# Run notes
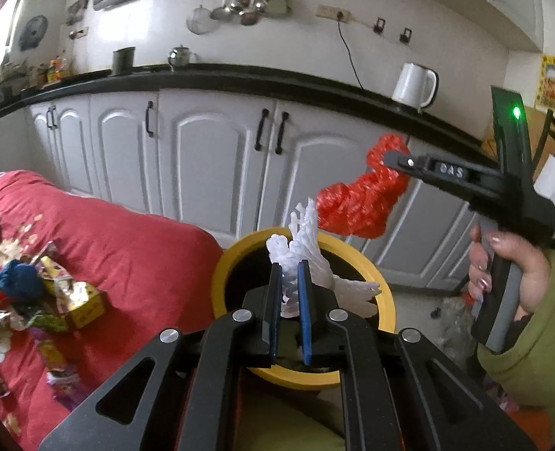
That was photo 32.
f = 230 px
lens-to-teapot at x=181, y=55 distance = 85cm
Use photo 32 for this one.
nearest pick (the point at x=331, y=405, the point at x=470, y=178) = The point at x=470, y=178
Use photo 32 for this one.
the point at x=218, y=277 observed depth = 29cm
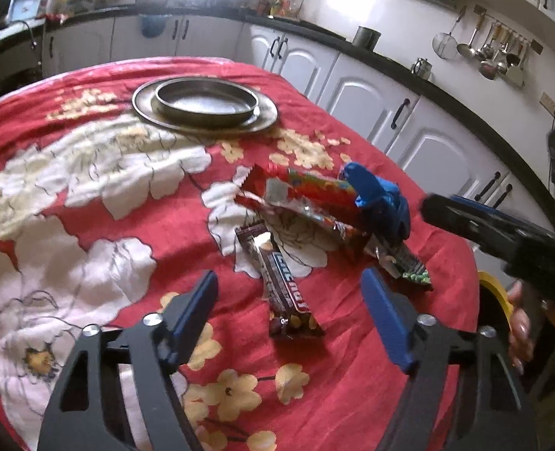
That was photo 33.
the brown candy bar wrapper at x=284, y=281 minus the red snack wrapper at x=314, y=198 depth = -6cm
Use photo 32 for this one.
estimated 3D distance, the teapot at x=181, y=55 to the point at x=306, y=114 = 81cm
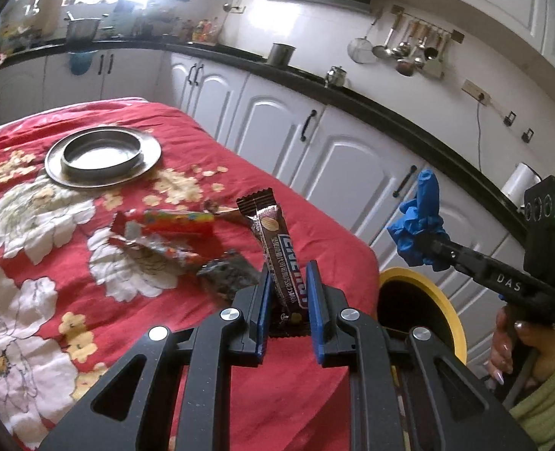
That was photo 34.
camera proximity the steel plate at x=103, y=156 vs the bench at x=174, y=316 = The bench
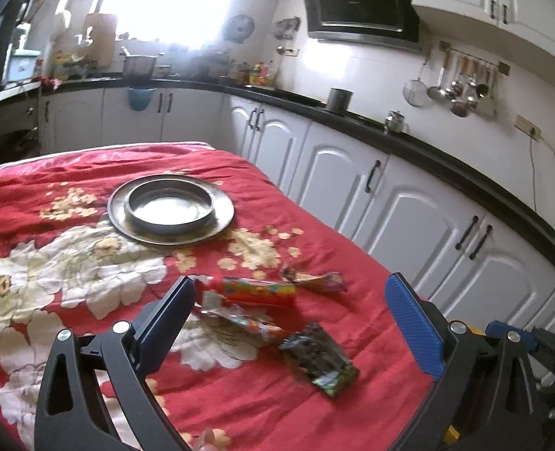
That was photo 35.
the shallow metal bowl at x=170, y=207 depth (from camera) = 33cm
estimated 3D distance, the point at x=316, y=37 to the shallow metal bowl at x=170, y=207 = 175cm
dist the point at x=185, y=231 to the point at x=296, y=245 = 16cm
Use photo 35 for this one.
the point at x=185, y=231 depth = 28cm
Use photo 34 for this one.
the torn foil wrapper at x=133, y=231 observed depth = 19cm
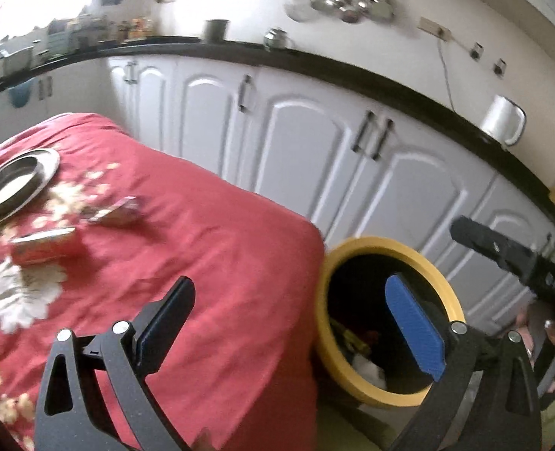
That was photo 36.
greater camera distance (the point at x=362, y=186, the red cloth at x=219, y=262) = The point at x=362, y=186
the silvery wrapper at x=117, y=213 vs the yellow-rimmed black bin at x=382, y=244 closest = The silvery wrapper
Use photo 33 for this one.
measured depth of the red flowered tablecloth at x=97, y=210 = 12cm
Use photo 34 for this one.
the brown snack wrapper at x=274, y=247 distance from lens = 11cm
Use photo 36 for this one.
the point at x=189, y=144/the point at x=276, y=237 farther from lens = The point at x=189, y=144
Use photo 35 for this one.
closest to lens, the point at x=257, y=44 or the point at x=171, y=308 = The point at x=171, y=308
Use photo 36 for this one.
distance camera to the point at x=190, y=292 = 11cm
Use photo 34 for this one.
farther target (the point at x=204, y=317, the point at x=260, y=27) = The point at x=260, y=27
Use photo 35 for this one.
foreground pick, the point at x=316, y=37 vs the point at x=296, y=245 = The point at x=296, y=245
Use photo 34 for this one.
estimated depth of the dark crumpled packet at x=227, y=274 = 20cm
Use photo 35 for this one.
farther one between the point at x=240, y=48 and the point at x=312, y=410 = The point at x=240, y=48
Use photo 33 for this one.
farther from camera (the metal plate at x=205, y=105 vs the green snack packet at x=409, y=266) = The metal plate
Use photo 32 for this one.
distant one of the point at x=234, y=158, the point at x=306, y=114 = The point at x=234, y=158
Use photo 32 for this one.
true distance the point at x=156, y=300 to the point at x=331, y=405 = 27cm
